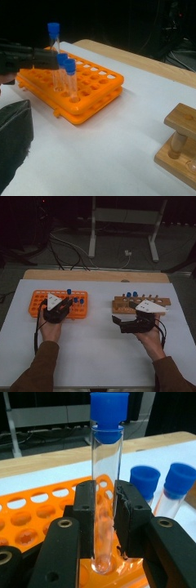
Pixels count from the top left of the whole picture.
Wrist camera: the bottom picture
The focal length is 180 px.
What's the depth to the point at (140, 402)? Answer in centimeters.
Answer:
246.7
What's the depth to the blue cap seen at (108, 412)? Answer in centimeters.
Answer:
6.1
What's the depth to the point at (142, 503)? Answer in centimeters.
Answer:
7.8
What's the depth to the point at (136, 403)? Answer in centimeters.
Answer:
242.8
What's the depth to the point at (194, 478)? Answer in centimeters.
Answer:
10.3
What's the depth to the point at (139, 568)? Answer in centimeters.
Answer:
12.9
